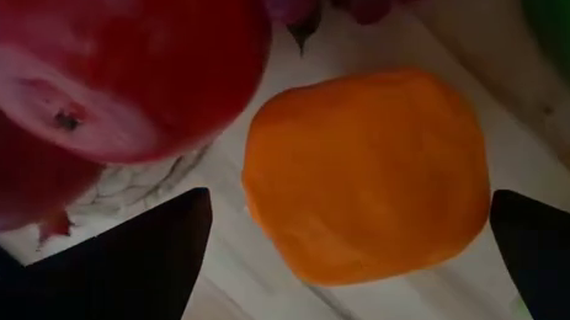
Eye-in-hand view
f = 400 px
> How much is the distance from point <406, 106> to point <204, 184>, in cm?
~14.8 cm.
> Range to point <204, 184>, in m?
~0.220 m.
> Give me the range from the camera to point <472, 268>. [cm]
~17.3 cm.
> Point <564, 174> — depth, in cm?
~13.6 cm.
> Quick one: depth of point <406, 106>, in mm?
~93 mm.
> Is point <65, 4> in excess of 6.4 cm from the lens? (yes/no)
Yes.
